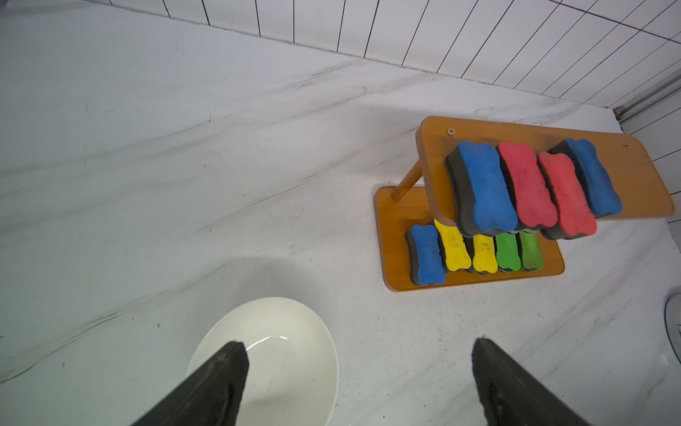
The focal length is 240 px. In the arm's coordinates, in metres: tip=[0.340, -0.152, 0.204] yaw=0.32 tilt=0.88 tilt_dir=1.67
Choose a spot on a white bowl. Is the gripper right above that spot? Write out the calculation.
White bowl: pixel (295, 361)
Spot straight below the gripper: (313, 331)
Offset right in the image: about -0.012 m
Offset up in the image: about -0.029 m
Image right, in the arm's axes = (cos(yaw), sin(yaw)) = (cos(0.32), sin(0.32)) = (0.949, 0.315)
Image up, in the arm's axes = (-sin(yaw), cos(yaw)) = (-0.315, 0.949)
Move = offset right * image right + offset up * image up = -0.012 * (0.949, 0.315) + (-0.029) * (-0.315, 0.949) = (-0.002, -0.031) m
Goal = tip + move = (0.340, -0.152) + (-0.002, -0.031) = (0.338, -0.183) m
Distance to move = sqrt((-0.002)^2 + (-0.031)^2) = 0.031 m
Lined up (within 0.02 m)? 0.031 >= 0.02, so no
